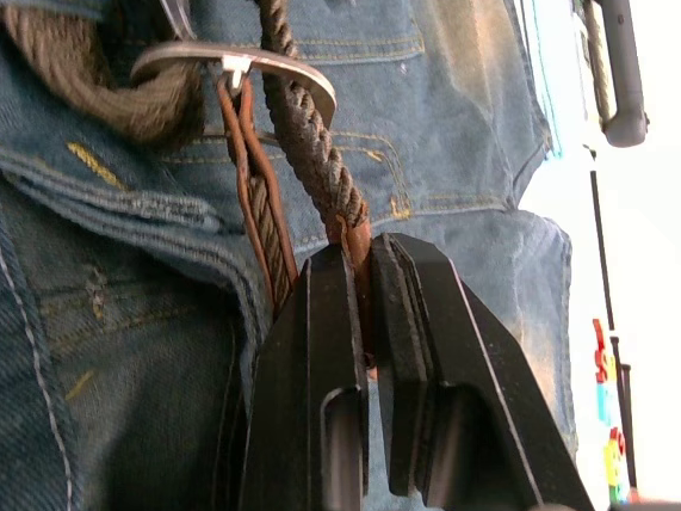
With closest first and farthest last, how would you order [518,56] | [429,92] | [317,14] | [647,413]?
[317,14], [429,92], [518,56], [647,413]

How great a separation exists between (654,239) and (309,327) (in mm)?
629

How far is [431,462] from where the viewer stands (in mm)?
66

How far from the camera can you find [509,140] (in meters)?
0.37

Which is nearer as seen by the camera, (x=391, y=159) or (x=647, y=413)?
(x=391, y=159)

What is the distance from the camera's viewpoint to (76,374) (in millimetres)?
97

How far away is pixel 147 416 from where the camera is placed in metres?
0.11

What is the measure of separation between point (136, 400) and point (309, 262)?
0.184 feet

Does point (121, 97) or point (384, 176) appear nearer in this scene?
point (121, 97)

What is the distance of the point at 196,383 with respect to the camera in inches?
4.58

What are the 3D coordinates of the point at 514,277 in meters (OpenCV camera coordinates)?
(0.115, 0.015, 0.311)

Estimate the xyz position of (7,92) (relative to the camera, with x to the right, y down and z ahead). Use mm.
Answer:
(-69, -34, 95)

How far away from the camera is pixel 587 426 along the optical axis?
1.559ft

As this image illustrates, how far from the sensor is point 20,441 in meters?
0.09

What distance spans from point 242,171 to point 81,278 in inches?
1.73

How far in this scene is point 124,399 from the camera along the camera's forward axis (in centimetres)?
10.4

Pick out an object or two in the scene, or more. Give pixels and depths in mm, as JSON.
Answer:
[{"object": "shorts", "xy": [474, 136], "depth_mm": 306}]

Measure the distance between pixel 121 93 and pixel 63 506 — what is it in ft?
0.28
